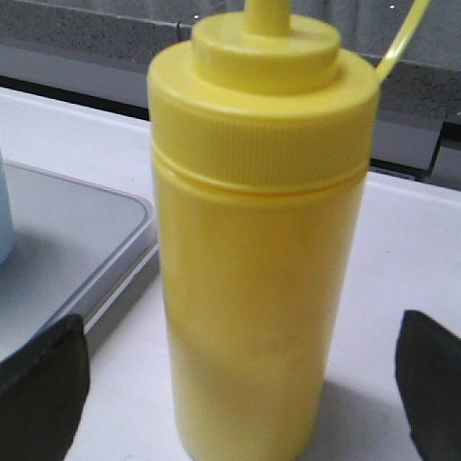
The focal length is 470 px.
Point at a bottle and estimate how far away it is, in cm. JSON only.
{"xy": [262, 108], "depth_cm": 10.5}
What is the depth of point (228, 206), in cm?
11.6
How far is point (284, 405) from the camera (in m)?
0.168
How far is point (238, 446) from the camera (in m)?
0.183
